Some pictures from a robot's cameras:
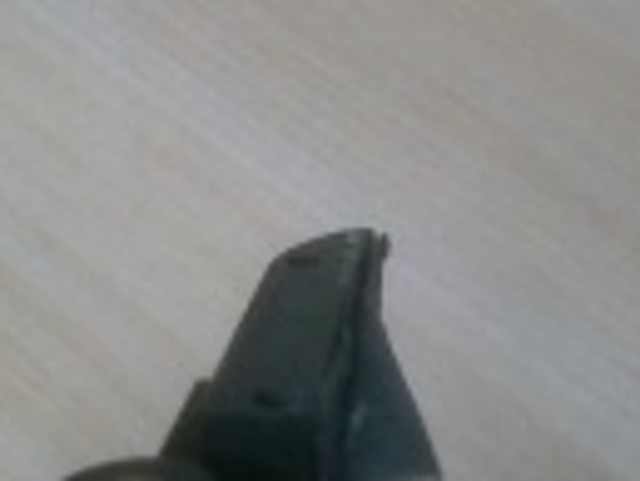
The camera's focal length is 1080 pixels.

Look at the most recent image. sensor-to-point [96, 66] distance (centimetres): 17.5
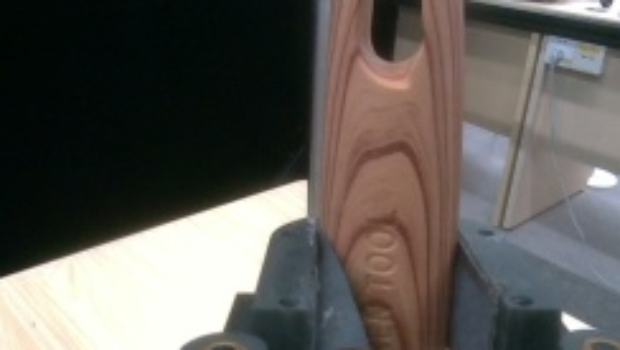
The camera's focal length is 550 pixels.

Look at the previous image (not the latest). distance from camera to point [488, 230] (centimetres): 15.9
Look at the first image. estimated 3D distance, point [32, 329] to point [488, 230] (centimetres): 6.7
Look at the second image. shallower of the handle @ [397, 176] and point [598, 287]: handle @ [397, 176]
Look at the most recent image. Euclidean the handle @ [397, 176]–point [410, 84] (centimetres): 1.4
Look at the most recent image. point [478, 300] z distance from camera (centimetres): 7.9
